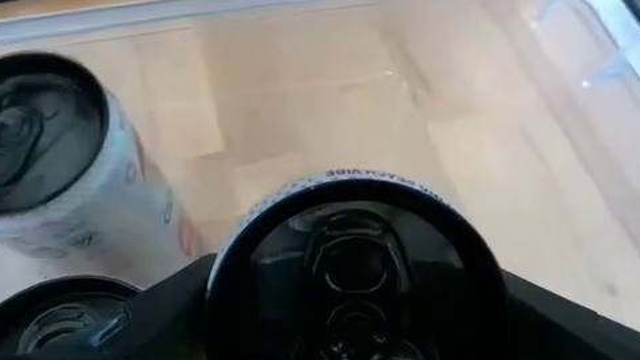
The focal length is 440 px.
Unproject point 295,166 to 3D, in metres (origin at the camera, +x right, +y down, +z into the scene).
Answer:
(-0.017, -0.009, 0.295)

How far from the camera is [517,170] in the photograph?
0.305m

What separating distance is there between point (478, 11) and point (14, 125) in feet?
1.166

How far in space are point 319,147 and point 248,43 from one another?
0.356 feet

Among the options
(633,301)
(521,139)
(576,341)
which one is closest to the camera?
(576,341)

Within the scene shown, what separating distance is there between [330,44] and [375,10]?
5.5cm

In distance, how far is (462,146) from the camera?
1.022 ft

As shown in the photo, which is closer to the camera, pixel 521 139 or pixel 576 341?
pixel 576 341

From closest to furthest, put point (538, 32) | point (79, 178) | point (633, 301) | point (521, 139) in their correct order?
1. point (79, 178)
2. point (633, 301)
3. point (521, 139)
4. point (538, 32)

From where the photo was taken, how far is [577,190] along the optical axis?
0.987ft

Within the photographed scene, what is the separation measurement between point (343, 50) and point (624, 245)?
0.233 m

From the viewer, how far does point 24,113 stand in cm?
12.3

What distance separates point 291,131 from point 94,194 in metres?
0.198

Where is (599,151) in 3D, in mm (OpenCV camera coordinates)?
(193, -19, 316)

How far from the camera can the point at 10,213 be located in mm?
108

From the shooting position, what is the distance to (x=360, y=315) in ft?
0.267

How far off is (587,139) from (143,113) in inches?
12.41

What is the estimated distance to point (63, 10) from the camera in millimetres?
348

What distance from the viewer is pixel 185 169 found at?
288 millimetres

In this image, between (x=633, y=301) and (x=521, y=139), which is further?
(x=521, y=139)

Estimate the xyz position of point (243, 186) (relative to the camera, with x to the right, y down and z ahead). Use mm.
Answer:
(-51, 5, 285)

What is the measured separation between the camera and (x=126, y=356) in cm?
5.7

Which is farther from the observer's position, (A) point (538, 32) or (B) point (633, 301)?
(A) point (538, 32)
